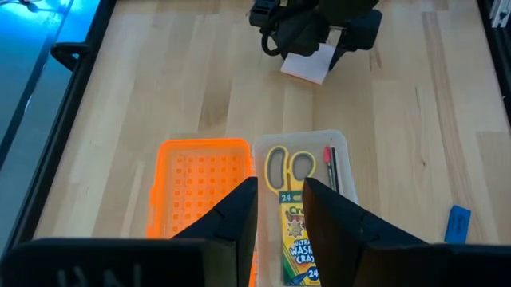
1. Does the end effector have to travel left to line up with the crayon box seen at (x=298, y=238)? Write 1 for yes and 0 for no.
0
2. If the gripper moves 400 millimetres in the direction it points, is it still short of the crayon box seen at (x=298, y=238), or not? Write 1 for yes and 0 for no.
0
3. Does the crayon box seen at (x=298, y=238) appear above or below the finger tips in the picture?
below
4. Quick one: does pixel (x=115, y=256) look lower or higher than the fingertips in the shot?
lower
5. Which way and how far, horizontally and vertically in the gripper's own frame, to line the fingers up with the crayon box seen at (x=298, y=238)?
38 millimetres right / 159 millimetres down
